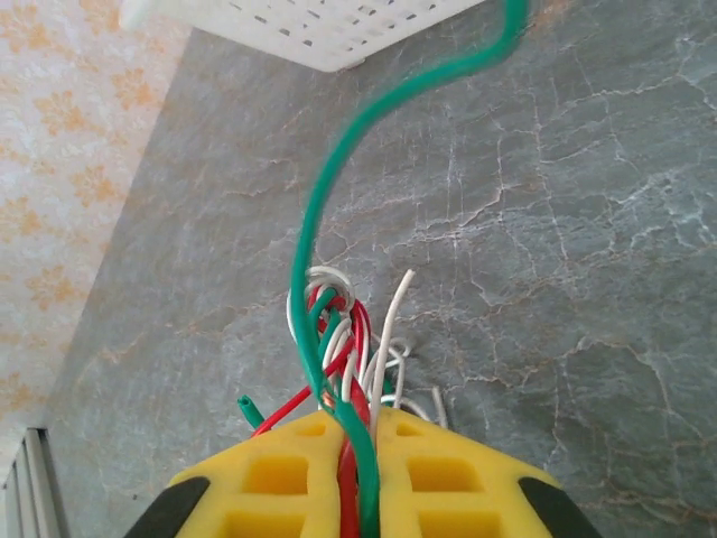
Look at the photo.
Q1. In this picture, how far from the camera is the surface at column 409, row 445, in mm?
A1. Its depth is about 73 millimeters.

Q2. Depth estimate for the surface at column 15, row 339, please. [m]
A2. 0.538 meters, roughly.

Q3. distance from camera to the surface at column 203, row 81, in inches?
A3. The camera is 18.2 inches from the surface at column 203, row 81.

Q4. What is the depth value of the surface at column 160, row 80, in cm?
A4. I'd estimate 61.1 centimeters.

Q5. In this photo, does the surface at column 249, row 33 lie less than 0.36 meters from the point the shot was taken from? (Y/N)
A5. Y

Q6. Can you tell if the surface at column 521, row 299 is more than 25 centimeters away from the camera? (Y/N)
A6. N

